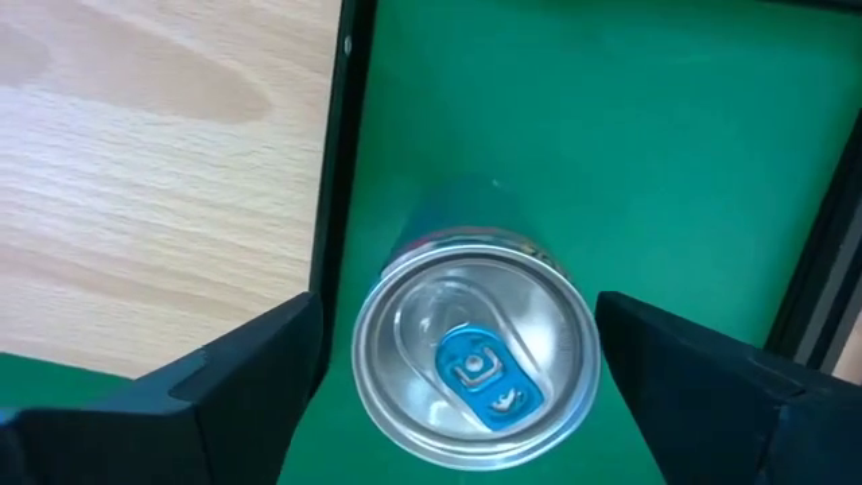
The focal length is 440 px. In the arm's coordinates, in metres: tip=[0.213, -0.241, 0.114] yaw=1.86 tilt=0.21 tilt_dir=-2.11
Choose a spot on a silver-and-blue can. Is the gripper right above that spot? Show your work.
Silver-and-blue can: at (477, 350)
Going straight down, the gripper lands at: (470, 316)
Error right in the picture ≈ 0.002 m
Error up in the picture ≈ 0.001 m
Picture right, in the arm's axes = (cos(yaw), sin(yaw)) = (cos(1.86), sin(1.86)) = (-0.285, 0.958)
Picture up, in the arm's axes = (-sin(yaw), cos(yaw)) = (-0.958, -0.285)
Move = error right · picture right + error up · picture up = 0.002 · (-0.285, 0.958) + 0.001 · (-0.958, -0.285) = (-0.002, 0.002) m
New position = tip + move = (0.213, -0.241) + (-0.002, 0.002) = (0.211, -0.239) m
Distance to move = √((-0.002)² + 0.002²) = 0.003 m
Lined up (within 0.02 m)? 0.003 < 0.02, so yes
